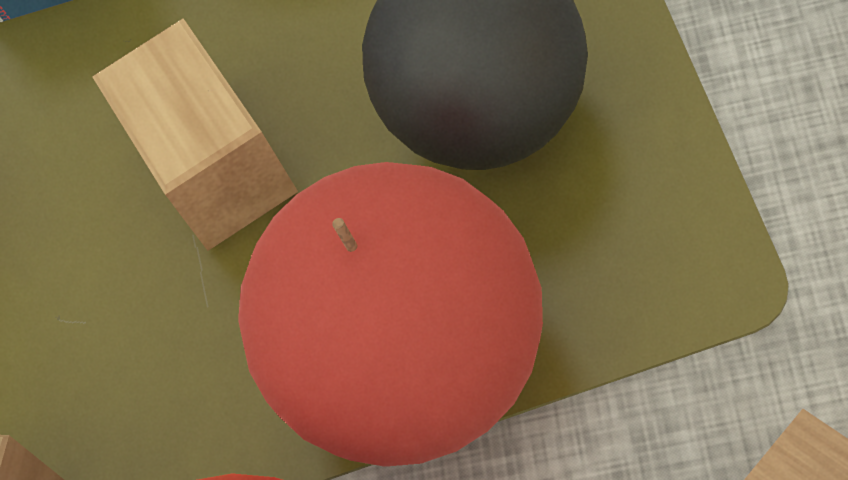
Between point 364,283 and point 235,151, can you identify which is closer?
point 364,283

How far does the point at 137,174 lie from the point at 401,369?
0.468ft

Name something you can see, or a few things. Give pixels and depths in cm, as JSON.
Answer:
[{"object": "ball", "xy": [474, 76], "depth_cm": 36.8}]

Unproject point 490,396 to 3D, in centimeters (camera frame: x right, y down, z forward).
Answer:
(1.4, 3.4, 34.1)

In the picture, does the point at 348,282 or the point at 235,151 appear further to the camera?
the point at 235,151

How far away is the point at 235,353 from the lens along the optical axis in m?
0.404

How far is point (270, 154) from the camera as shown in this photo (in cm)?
40.5

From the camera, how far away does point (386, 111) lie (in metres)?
0.386

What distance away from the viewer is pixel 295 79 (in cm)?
44.3

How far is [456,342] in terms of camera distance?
0.330 m

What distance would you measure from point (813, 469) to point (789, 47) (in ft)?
0.416

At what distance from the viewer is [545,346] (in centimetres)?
38.3

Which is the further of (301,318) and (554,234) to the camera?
(554,234)

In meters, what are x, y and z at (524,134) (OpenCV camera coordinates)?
(0.024, -0.026, 0.380)

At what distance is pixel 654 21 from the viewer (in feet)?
1.386

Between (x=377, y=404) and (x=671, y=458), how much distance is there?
0.076m

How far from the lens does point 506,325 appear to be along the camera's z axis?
1.107ft

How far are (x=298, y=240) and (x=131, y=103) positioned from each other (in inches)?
3.65
